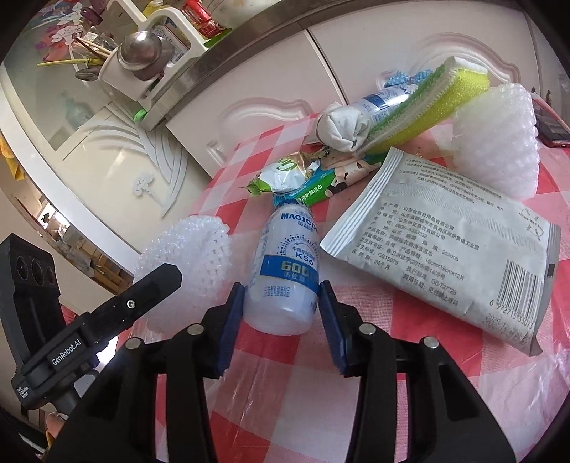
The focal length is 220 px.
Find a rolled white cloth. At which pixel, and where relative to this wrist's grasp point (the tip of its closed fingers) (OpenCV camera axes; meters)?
(342, 125), offset (0.047, -0.121, 0.024)

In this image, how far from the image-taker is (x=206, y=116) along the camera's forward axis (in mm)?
407

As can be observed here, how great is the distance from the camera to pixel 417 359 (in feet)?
0.200

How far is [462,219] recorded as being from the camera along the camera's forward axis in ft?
0.284

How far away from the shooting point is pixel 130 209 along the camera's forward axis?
0.456 meters

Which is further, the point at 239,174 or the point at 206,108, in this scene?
the point at 206,108

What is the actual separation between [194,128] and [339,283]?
1.559 feet

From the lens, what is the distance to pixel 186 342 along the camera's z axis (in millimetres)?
68

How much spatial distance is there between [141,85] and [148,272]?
0.425 m

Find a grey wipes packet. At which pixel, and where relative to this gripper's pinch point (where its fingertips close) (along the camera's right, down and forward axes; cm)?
[438, 246], offset (7.9, -2.9, -3.9)

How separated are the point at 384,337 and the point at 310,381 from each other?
2.47 inches

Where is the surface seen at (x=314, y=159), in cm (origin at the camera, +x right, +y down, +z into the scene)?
(3.0, -6.6, 19.0)

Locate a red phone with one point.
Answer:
(550, 125)

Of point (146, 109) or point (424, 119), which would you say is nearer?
point (424, 119)

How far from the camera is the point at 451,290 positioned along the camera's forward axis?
7.9cm

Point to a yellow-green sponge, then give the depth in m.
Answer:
[428,103], 0.092 m

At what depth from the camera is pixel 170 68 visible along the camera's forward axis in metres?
0.303

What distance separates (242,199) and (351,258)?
0.643 ft

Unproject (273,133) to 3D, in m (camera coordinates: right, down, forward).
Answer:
(-0.015, -0.182, 0.372)

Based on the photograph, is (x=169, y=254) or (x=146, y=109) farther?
(x=146, y=109)

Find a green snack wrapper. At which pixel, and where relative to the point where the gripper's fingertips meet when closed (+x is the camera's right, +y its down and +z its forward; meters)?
(285,175), offset (0.002, -0.085, 0.050)

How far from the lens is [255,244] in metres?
0.209
